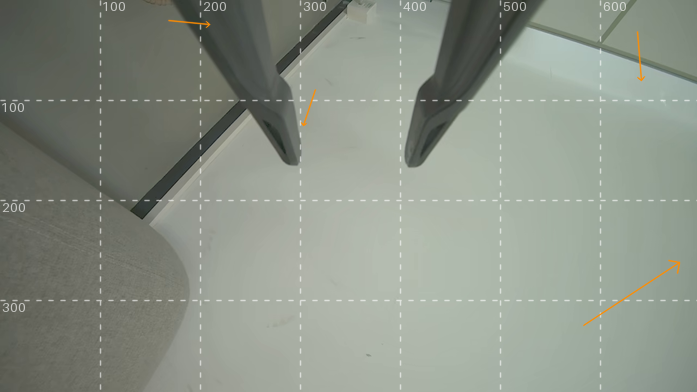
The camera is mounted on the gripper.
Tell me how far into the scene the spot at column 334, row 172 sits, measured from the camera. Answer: It's 0.671 m away.
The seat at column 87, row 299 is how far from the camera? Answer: Somewhere near 0.212 m.
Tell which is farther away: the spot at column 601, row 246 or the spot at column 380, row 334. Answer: The spot at column 601, row 246 is farther.
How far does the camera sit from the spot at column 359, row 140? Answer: I'd say 0.728 m.
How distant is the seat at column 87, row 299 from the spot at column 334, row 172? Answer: Just about 0.507 m.
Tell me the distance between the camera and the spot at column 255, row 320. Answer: Roughly 0.488 m from the viewpoint.
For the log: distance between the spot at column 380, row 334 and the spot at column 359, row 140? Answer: Approximately 0.460 m.
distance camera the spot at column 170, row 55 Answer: Around 0.545 m.
